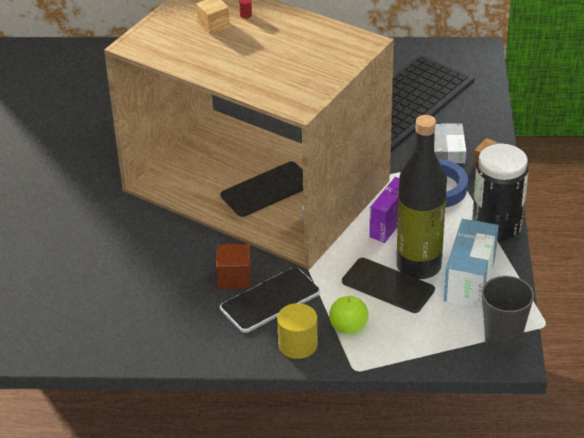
Can you tell how far the box at pixel column 385, row 213 is from the camera? (in feet) Roughly is fine. Number only.

8

Camera distance of the cap at pixel column 245, row 8? (in feet) Roughly is fine. Number only.

8

How far is the phone at pixel column 269, row 299 from where the picture was taken? (in feet) Roughly is fine. Number only.

8

Does the cylinder at pixel column 297, row 330 fit in 0.082 feet of space side to side?

No.

